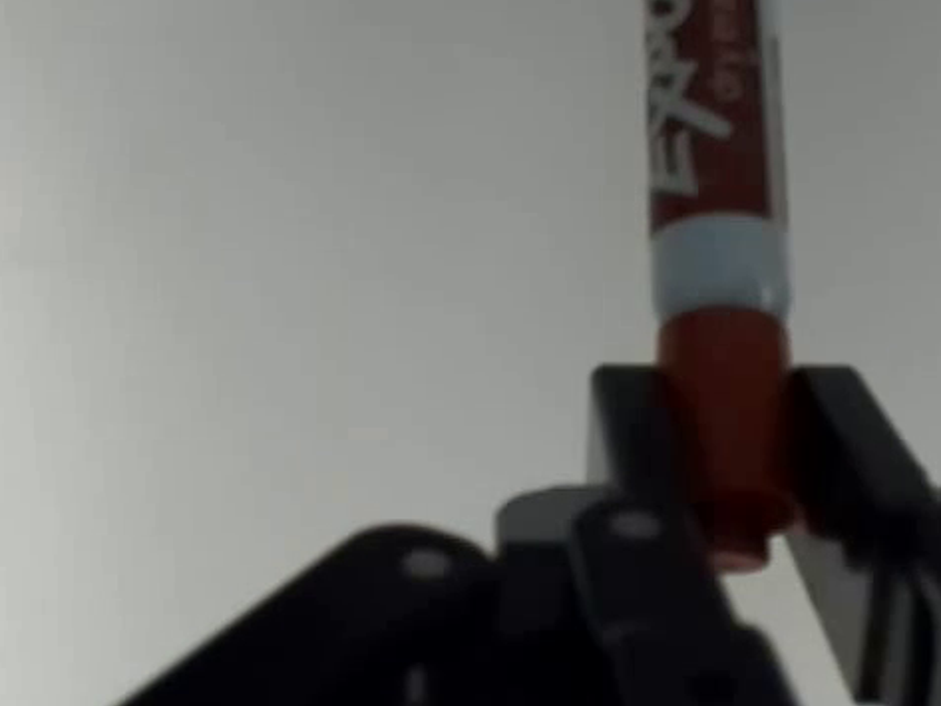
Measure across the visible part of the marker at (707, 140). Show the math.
True size: about 1.6 cm
Opposite edges: (648, 143), (779, 137)
Size in pixels = sqrt((779 - 648)^2 + (143 - 137)^2) = 131 px
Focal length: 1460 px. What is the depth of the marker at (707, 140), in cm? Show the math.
Depth = focal length * true size / size in pixels = 1460 * 1.6 / 131 = 17.8 cm
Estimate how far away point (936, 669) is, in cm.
11.6
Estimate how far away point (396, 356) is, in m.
0.311
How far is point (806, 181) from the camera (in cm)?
31.4
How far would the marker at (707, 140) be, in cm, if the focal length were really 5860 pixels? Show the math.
Depth = focal length * true size / size in pixels = 5860 * 1.6 / 131 = 71.6 cm
